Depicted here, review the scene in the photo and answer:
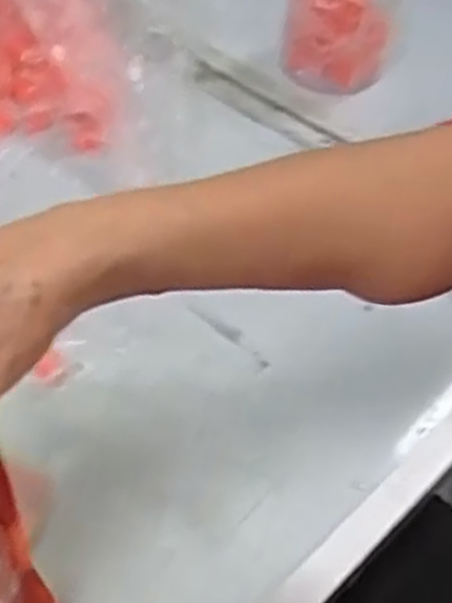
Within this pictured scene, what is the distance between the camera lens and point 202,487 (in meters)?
0.556

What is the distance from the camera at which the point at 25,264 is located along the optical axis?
0.295m

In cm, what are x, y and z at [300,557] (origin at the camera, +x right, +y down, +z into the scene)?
(4.6, 16.1, 52.3)

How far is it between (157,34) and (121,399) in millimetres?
403

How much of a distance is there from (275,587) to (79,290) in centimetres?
29.0

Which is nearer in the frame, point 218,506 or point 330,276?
point 330,276

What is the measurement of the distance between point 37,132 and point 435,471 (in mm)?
457

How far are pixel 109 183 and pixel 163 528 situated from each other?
33.9cm

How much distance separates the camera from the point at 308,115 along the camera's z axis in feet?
2.680

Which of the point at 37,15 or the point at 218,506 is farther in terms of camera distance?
the point at 37,15

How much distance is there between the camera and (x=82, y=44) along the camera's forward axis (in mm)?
748

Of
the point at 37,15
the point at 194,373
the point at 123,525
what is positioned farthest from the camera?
the point at 37,15

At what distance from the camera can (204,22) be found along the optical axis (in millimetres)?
929

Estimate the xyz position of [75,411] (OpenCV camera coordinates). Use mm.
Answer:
(-106, 78, 578)

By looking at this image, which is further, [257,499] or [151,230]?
[257,499]

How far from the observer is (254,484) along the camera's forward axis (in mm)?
560

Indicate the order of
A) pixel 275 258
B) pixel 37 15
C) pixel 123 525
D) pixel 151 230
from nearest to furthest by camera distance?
pixel 151 230 < pixel 275 258 < pixel 123 525 < pixel 37 15

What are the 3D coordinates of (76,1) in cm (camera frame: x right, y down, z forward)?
(-13.7, -26.8, 77.9)

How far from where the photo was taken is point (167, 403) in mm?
601

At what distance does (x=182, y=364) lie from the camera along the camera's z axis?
24.27 inches

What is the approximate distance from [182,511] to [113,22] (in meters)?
0.486

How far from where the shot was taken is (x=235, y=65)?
839mm

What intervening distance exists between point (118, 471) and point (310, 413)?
0.507 feet
